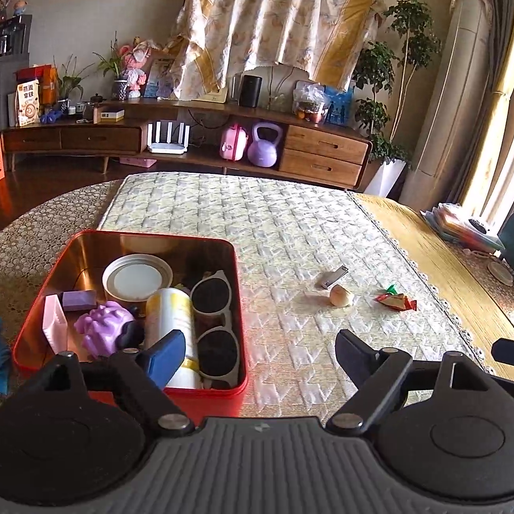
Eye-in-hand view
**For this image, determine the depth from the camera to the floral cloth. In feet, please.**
4.5 feet from the camera.

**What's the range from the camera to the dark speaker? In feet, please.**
Close to 5.3 feet.

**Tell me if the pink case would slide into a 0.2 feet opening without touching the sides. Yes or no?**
no

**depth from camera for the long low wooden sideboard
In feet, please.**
Around 5.5 feet.

